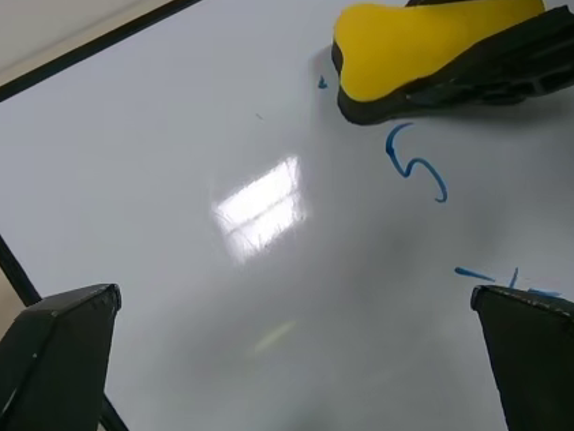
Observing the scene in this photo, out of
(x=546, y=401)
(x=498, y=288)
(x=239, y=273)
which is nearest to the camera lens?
(x=546, y=401)

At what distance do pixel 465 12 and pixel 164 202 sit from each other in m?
0.120

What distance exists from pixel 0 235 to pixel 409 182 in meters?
0.145

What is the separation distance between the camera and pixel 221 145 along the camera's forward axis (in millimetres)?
194

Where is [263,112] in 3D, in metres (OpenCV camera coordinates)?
(-0.009, -0.038, 0.201)

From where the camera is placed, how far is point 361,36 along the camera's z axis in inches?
7.37

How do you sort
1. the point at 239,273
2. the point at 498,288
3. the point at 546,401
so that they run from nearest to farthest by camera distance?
the point at 546,401 → the point at 498,288 → the point at 239,273

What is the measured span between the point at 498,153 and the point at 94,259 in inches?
6.18

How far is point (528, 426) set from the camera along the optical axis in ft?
0.283

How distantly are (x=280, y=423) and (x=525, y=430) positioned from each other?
99mm

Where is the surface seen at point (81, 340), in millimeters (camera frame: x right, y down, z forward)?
(-32, 19, 80)

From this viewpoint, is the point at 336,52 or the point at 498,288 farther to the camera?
the point at 336,52

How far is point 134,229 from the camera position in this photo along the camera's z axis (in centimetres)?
17.8

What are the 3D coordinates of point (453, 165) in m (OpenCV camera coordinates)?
(0.063, -0.019, 0.212)

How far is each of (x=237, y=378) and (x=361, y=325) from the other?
0.153 ft

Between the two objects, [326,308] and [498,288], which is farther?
[326,308]

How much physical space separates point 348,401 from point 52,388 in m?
0.128

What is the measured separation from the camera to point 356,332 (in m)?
0.185

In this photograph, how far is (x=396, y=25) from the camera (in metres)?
0.187

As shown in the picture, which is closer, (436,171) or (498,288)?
(498,288)

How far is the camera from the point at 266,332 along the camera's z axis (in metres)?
0.178

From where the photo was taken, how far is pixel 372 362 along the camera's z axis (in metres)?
0.183

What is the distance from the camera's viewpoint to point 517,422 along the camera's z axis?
9.0 centimetres
